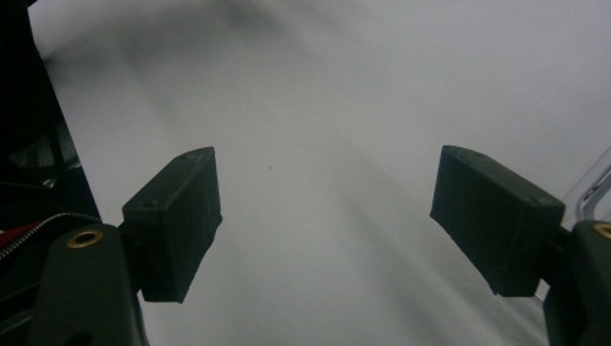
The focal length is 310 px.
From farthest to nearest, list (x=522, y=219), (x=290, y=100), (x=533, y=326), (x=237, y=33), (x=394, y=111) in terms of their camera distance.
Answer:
(x=237, y=33) → (x=290, y=100) → (x=394, y=111) → (x=533, y=326) → (x=522, y=219)

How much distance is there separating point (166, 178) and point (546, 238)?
0.09 metres

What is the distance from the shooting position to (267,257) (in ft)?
0.56

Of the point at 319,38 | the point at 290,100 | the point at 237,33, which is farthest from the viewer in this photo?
the point at 237,33

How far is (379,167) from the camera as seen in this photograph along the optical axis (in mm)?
177

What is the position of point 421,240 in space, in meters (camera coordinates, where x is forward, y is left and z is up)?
(0.153, -0.058, -0.032)

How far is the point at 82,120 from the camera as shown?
27.8cm

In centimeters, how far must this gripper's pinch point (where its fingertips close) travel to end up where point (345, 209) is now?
6.2

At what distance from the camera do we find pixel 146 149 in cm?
23.7

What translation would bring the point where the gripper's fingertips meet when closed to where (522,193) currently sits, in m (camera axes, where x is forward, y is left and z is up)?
(-0.043, -0.040, 0.004)

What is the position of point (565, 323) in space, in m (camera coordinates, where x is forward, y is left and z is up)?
(0.062, -0.052, -0.030)

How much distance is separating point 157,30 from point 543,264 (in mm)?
354

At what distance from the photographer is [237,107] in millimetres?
231

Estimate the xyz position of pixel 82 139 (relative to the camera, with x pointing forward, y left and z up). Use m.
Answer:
(0.265, 0.189, 0.030)

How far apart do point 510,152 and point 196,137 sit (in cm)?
19.7

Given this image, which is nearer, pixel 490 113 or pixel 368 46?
pixel 490 113

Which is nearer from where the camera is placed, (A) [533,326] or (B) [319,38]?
(A) [533,326]

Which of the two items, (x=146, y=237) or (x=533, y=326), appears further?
(x=533, y=326)

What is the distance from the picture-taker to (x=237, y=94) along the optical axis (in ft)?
0.78

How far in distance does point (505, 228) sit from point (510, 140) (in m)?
0.11

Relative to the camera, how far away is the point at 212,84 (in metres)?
0.25

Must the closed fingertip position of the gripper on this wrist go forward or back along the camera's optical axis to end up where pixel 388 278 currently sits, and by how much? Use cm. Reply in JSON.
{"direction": "forward", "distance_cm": 3.7}

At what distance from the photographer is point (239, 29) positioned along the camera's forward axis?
0.27 m

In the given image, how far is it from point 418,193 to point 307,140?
0.07m

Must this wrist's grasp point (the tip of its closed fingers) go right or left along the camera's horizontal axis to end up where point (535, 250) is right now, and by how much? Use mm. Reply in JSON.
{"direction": "right", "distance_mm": 43}

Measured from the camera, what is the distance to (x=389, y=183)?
0.562 feet

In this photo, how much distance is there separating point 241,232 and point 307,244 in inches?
1.62
